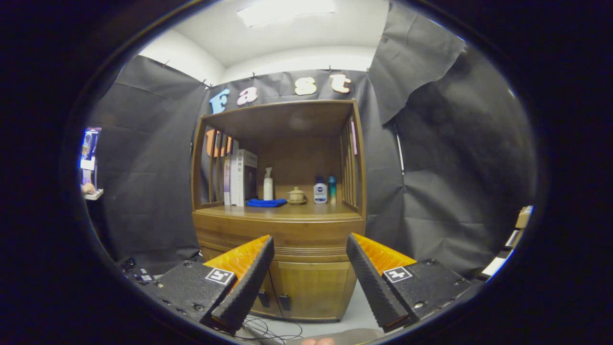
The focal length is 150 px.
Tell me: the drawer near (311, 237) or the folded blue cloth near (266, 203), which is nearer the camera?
drawer
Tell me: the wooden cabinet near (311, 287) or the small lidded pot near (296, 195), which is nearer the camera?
wooden cabinet
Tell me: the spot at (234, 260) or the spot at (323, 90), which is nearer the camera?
spot at (234, 260)
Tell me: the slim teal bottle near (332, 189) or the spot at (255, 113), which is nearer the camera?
spot at (255, 113)
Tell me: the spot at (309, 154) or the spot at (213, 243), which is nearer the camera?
spot at (213, 243)
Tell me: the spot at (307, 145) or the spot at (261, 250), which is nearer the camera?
spot at (261, 250)
